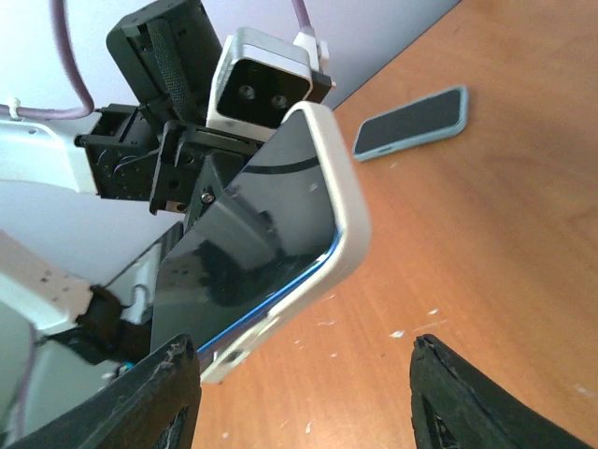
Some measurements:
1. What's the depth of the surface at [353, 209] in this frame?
Approximately 11.1 cm.
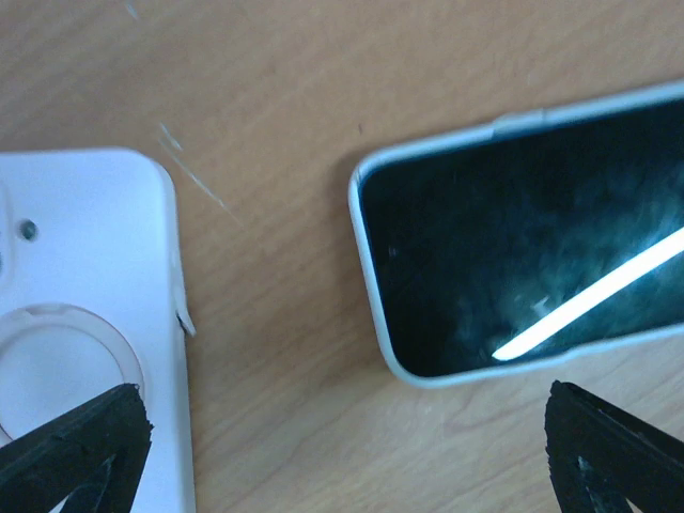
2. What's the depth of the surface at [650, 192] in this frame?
Approximately 13.0 cm.
